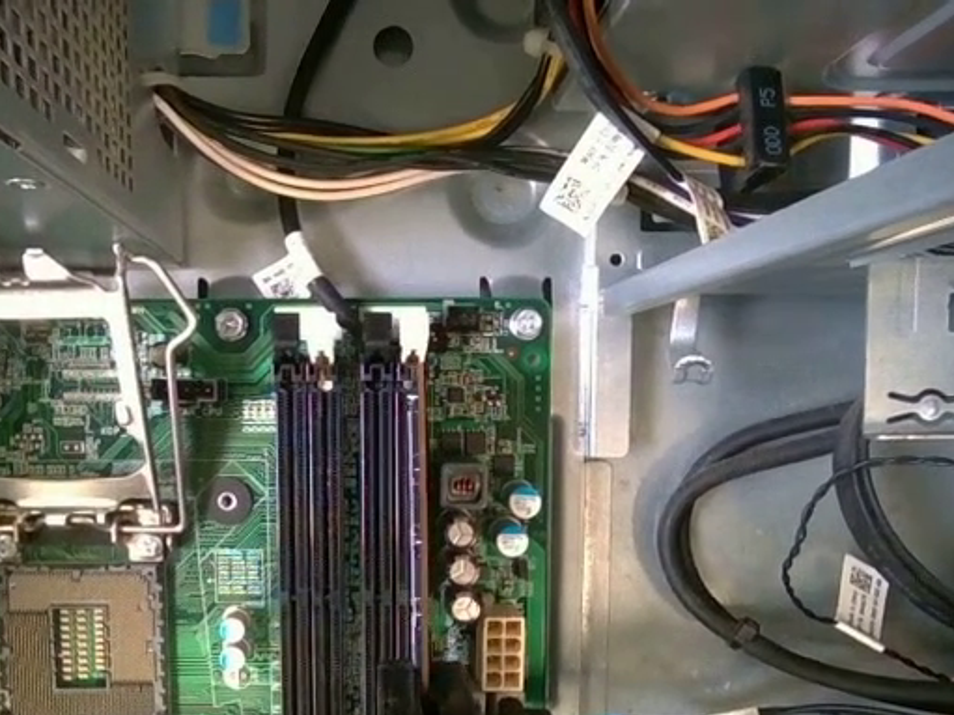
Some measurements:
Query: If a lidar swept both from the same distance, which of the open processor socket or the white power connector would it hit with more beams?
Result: The open processor socket
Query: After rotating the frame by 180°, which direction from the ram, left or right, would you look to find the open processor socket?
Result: Right
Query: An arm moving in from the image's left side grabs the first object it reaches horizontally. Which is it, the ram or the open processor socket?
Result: The open processor socket
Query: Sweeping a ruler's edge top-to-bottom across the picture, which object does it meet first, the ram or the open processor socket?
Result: The ram
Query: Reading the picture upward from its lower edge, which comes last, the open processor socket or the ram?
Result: The ram
